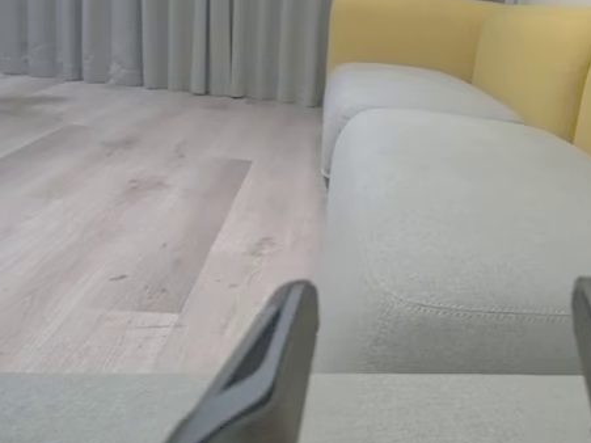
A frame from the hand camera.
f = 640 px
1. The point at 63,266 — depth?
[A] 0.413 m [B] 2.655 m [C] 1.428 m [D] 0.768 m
[C] 1.428 m
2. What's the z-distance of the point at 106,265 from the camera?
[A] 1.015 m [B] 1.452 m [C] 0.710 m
[B] 1.452 m
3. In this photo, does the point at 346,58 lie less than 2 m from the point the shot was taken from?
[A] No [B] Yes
[A] No
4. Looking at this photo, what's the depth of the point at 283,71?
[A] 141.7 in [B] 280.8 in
[A] 141.7 in
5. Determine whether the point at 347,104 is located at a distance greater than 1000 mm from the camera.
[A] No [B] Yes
[B] Yes
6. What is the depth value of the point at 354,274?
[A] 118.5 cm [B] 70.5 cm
[B] 70.5 cm
